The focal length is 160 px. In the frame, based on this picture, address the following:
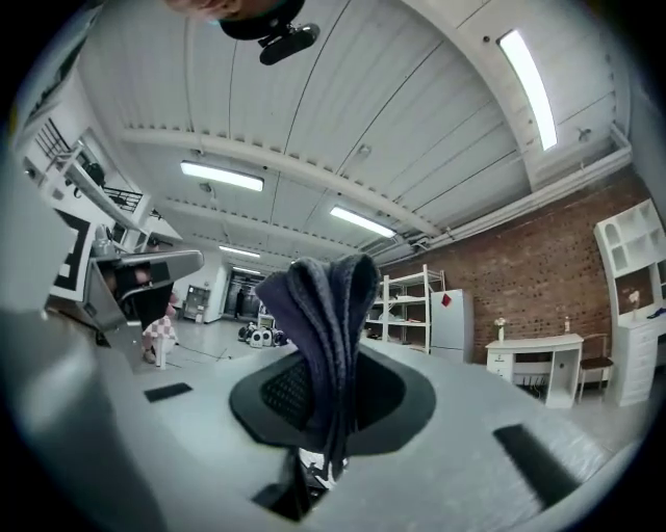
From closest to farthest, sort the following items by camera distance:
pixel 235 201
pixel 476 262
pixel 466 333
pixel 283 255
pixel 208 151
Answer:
pixel 208 151 → pixel 466 333 → pixel 476 262 → pixel 235 201 → pixel 283 255

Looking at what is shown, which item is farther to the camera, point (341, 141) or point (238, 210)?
point (238, 210)

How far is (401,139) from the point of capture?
54.65 inches

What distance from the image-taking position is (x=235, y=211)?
2982mm

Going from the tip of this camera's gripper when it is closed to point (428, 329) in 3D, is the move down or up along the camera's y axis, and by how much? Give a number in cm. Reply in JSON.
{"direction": "down", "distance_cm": 105.0}

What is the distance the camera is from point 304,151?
5.500 ft

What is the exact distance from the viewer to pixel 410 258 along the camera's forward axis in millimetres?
3589

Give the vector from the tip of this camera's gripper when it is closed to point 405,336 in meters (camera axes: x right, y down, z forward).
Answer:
(1.606, 1.629, 3.055)

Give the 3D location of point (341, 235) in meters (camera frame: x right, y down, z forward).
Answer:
(0.181, -0.629, 3.696)

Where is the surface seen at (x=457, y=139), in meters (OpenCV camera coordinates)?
(1.357, -1.348, 1.193)

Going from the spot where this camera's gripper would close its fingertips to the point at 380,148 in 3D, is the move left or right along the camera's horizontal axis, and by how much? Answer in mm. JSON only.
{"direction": "right", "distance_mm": 538}

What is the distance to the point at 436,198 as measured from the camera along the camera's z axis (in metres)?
2.16

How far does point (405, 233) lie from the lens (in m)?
3.25

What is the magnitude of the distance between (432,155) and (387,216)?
1.40 meters

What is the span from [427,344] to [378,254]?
2.31m

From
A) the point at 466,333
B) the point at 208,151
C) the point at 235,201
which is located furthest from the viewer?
the point at 235,201

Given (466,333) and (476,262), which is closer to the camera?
(466,333)

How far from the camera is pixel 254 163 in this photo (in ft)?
6.06

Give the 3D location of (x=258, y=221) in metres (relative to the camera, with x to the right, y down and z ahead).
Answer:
(-1.728, -0.912, 3.325)

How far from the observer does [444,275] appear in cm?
272.4

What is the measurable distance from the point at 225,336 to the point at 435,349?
197.16 inches

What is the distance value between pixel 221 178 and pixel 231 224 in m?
2.20

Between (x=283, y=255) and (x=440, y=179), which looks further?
(x=283, y=255)

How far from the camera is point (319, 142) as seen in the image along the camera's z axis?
1.56 m

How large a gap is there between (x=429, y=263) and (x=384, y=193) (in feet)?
6.16

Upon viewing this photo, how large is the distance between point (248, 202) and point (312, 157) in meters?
1.66

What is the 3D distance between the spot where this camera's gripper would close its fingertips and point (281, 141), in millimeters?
2153
